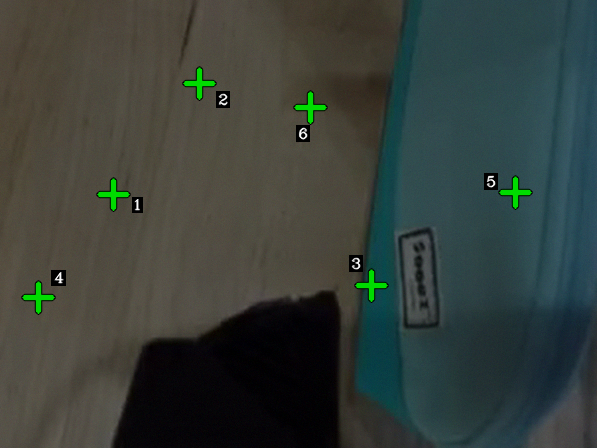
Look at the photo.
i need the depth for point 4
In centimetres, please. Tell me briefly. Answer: 28.9 centimeters, roughly.
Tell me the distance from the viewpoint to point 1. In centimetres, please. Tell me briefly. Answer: About 29.8 centimeters.
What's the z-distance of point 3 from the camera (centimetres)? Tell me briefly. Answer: Depth: 25.0 centimeters.
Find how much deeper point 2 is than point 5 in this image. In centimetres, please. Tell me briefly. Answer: Roughly 11.6 centimeters farther from the camera.
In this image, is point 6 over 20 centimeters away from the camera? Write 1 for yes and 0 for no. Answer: 1
